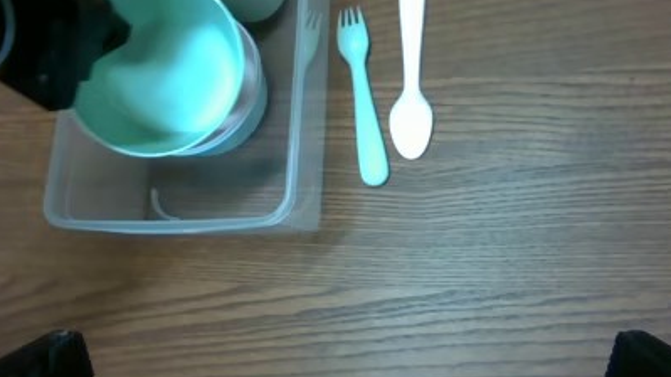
**Less than 20 cm between the lens and point <276, 357>? (Y/N)**
N.

**is the camera less than 100 cm away from point <318, 174>
(Y/N)**
Y.

**Compute the depth of point <73, 184> in camera coordinates. Answer in a sentence.**
Looking through the camera, point <73, 184> is about 40.3 cm away.

**How far does point <547, 276> lie from the point of view of this shot? Answer in a sentence.**
Seen from the camera, point <547, 276> lies at a depth of 37.3 cm.

**From the camera, how far is point <449, 239>? Answer in a sentence.**
From the lens, point <449, 239> is about 39.6 cm away.

**How far from the camera would you say point <404, 81> is? Answer in a sentence.**
In camera coordinates, point <404, 81> has a depth of 43.5 cm.

**Where along the depth axis is point <91, 209>, counting from the camera? Answer in a sentence.**
The camera's distance to point <91, 209> comes out to 42.1 cm.

